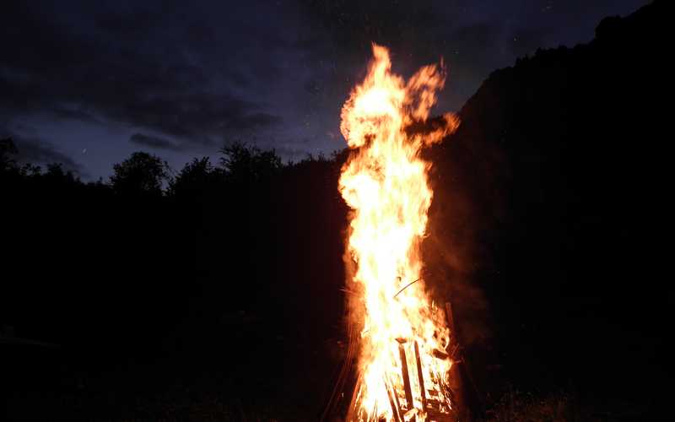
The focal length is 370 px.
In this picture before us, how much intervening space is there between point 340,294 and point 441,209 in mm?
5001

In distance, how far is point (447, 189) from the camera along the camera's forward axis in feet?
42.8

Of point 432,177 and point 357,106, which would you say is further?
point 432,177

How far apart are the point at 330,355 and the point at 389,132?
7496mm

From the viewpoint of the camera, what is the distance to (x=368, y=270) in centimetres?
732

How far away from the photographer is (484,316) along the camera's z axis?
10.8m

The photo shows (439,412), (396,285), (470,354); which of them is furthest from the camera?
(470,354)

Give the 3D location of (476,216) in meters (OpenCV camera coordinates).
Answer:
(4.58, 0.18, 12.26)

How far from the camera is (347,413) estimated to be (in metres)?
5.88

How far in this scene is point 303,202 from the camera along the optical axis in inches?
688

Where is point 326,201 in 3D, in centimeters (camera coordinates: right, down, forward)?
(-48, -44, 1684)

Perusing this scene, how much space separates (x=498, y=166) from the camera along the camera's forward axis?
12.3 metres

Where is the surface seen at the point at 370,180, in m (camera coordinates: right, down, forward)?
(0.68, -0.63, 7.64)

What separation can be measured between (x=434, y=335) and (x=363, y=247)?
2.13 m

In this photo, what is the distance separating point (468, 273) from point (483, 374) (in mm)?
3339

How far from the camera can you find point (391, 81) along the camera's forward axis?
782 centimetres

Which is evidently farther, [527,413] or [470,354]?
[470,354]

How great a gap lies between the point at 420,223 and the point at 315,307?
25.7 feet

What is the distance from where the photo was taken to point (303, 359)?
38.2ft

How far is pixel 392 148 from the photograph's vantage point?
7.66m

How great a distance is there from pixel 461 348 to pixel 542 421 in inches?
77.7

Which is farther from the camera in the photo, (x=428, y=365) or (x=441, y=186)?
(x=441, y=186)

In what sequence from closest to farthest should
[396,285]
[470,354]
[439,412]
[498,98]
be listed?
[439,412]
[396,285]
[470,354]
[498,98]
